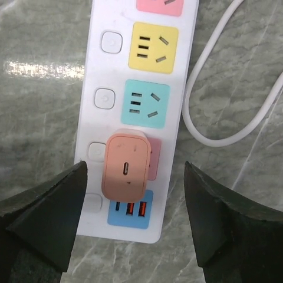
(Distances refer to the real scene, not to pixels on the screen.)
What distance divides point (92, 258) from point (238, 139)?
17.9 centimetres

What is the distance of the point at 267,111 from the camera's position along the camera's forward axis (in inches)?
8.24

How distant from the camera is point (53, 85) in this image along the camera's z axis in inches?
8.04

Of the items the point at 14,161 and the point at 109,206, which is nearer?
the point at 109,206

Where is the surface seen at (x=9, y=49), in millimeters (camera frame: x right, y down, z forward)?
(-115, -80, 200)

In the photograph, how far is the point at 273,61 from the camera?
203 mm

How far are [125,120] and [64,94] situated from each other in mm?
67

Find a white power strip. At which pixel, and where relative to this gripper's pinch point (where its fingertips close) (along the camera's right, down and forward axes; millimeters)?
(181, 89), offset (36, -57, 27)

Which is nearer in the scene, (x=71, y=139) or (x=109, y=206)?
(x=109, y=206)

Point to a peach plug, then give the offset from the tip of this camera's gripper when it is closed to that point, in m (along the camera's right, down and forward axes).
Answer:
(125,164), offset (-0.005, -0.004, -0.008)

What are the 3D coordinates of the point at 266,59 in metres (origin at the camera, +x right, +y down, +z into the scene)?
(0.111, -0.072, 0.203)

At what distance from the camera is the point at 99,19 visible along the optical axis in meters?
0.169

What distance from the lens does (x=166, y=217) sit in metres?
0.222

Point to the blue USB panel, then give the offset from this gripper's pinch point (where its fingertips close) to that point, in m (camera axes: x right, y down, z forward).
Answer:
(131, 209), offset (-0.004, 0.038, 0.040)

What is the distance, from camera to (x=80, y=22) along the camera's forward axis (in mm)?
197

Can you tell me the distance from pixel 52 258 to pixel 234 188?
0.176m

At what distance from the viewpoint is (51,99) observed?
0.676 feet

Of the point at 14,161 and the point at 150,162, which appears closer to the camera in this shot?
the point at 150,162

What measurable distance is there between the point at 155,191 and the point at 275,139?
0.123m

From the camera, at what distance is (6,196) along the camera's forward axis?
218 mm
